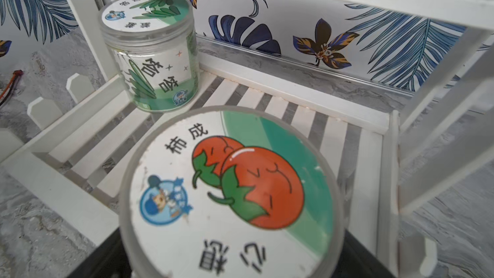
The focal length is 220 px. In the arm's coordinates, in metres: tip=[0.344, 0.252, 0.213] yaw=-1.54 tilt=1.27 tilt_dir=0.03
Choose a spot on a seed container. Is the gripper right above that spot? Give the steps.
Seed container: at (231, 199)
Where the gripper would land: (233, 234)
Error right in the image ≈ -0.001 m
Error up in the image ≈ -0.003 m
Image right, in the arm's axes = (cos(yaw), sin(yaw)) = (cos(-1.54), sin(-1.54)) = (0.031, -1.000)
Image up, in the arm's axes = (-sin(yaw), cos(yaw)) = (1.000, 0.031)
Move = error right * image right + error up * image up = -0.001 * (0.031, -1.000) + (-0.003) * (1.000, 0.031) = (-0.003, 0.001) m
Goal = tip + move = (0.344, 0.252) + (-0.003, 0.001) = (0.341, 0.253) m
Distance to move = sqrt((-0.003)^2 + 0.001^2) = 0.003 m
Lined up (within 0.02 m)? 0.003 < 0.02, so yes
